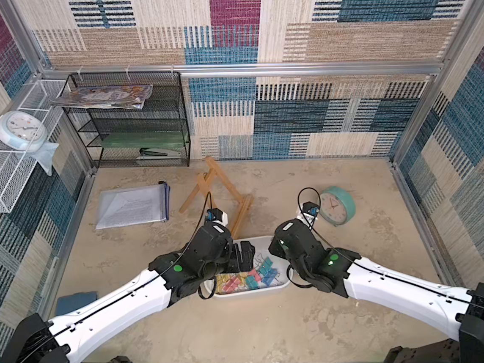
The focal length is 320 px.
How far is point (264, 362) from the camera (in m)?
0.798
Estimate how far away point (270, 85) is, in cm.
102.4
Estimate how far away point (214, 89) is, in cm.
103.0
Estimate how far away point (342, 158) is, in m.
1.260
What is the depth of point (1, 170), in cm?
74.0
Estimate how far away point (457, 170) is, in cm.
94.2
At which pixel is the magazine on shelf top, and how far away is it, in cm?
(133, 97), 88.4 cm
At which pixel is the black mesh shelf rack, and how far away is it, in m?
(113, 136), 1.116 m
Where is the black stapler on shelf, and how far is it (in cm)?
(147, 152), 112.9 cm
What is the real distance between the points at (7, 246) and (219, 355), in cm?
60.2
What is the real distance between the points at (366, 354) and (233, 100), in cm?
82.6
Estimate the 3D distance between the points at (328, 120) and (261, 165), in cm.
28.8
